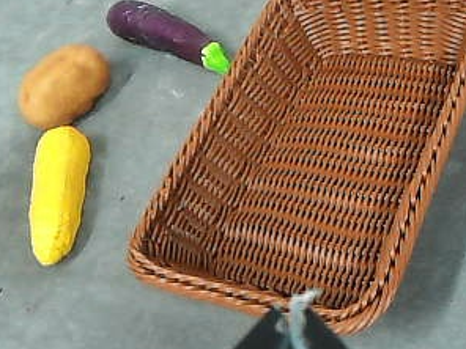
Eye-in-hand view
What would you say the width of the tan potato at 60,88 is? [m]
0.060 m.

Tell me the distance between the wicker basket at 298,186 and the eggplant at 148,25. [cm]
24.4 cm.

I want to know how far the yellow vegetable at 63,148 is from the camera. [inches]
23.6 in.

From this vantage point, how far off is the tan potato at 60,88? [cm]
63.9 cm.

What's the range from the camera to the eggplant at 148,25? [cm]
66.5 cm.

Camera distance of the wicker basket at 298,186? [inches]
21.0 in.

